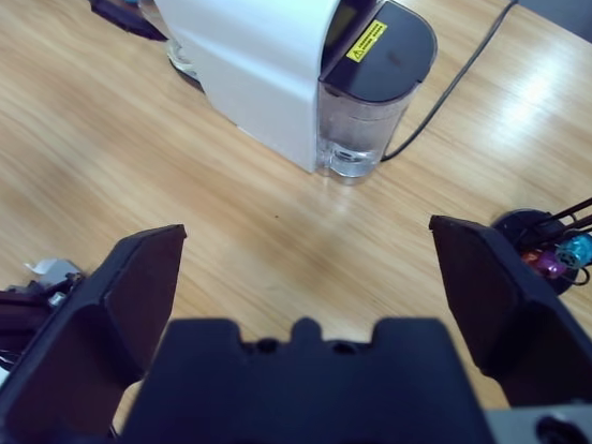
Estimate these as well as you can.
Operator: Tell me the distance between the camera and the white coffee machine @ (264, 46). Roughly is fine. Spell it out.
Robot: Two hundred seventy-six millimetres.
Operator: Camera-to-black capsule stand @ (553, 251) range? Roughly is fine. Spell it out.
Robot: Three hundred seven millimetres.
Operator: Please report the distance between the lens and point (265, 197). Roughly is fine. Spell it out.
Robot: Four hundred eighteen millimetres.
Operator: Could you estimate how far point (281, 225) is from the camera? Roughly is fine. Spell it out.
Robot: Four hundred five millimetres.
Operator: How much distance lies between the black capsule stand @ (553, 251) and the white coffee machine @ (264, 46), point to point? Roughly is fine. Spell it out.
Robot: Three hundred thirty-five millimetres.
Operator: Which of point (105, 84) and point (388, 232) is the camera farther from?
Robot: Point (105, 84).
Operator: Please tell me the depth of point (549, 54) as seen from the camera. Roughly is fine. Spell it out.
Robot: Four hundred sixty-seven millimetres.
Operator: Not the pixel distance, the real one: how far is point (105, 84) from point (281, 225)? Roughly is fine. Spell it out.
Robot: Three hundred thirty-nine millimetres.
